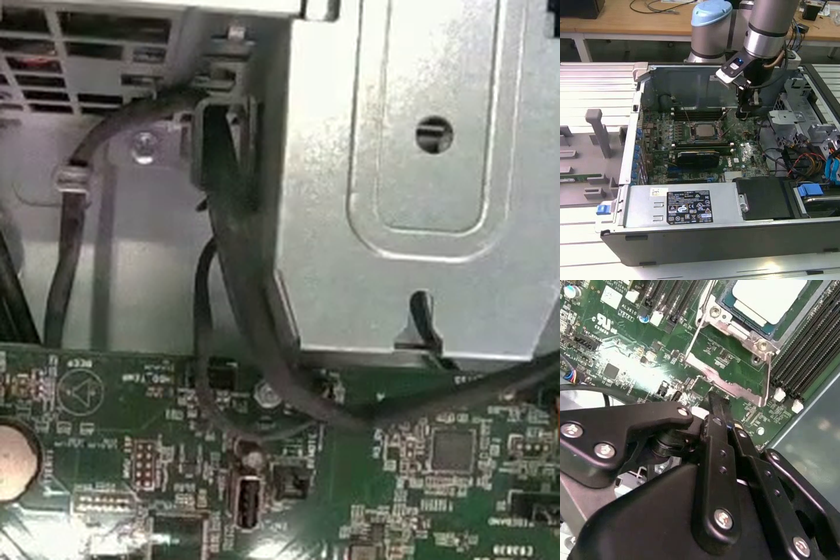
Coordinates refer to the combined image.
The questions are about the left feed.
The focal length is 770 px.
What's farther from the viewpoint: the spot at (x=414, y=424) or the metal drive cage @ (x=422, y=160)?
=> I think the spot at (x=414, y=424).
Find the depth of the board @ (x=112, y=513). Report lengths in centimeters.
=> 20.5 cm or so.
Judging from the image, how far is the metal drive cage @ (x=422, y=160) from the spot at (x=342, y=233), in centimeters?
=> Roughly 1.8 cm.
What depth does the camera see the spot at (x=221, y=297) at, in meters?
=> Somewhere near 0.225 m.
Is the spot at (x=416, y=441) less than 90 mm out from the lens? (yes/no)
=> no
